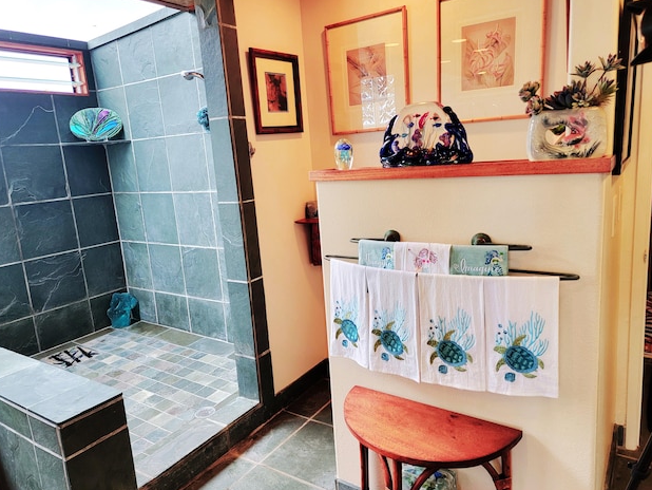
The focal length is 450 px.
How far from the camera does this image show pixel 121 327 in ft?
11.9

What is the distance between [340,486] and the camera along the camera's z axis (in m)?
1.79

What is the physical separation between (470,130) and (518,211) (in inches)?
35.1

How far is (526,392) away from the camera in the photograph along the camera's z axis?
1.26 metres

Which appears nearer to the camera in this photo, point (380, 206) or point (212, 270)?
point (380, 206)

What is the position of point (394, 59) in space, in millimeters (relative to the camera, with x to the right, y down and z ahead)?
(328, -893, 2154)

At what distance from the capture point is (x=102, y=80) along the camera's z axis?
343 centimetres

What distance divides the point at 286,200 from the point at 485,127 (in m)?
1.06

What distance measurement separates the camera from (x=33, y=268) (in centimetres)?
315

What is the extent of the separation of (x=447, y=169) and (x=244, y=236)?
45.6 inches

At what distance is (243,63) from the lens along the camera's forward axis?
6.95 ft

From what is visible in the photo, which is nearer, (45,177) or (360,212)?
(360,212)

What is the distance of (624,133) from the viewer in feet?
5.03

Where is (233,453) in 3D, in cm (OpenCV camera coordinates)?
(-44, 99, 214)

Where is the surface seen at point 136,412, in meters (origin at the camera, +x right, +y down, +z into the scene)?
(-1.01, 0.89, 2.39)

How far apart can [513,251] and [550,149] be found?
29 cm

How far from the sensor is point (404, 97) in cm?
216

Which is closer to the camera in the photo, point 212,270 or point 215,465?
point 215,465

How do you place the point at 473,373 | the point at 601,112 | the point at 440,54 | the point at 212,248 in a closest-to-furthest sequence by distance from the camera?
the point at 601,112
the point at 473,373
the point at 440,54
the point at 212,248

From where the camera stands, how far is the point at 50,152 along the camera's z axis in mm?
3209

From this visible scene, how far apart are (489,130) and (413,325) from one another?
1053mm

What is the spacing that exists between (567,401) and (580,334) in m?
0.21

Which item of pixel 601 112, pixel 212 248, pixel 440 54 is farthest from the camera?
pixel 212 248
